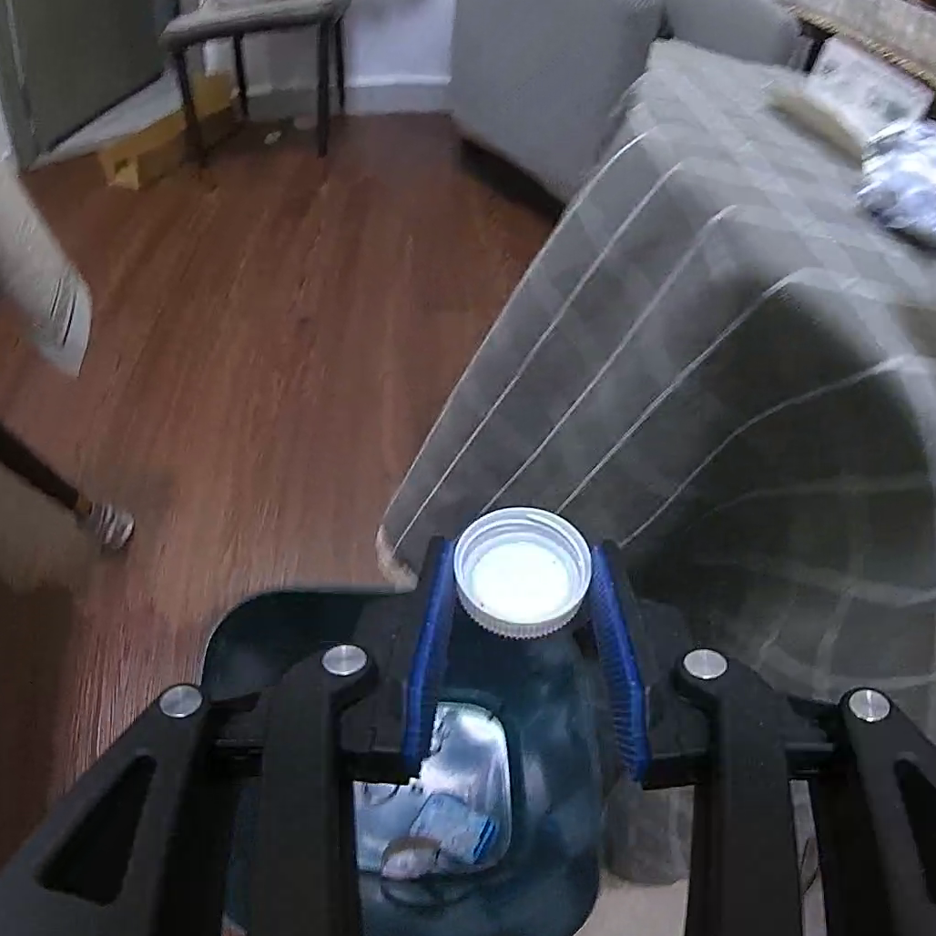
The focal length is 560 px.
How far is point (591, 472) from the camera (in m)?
0.240
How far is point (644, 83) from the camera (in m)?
0.250
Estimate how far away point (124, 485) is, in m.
0.619
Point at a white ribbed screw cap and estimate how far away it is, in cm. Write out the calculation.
Location: (521, 571)
Edges: (523, 507), (523, 638)
Span in the image = 638 - 507 = 131 px
Real span ≈ 3.0 cm
Distance = focal length * real span / span in the image = 560 * 3.0 / 131 = 12.8 cm
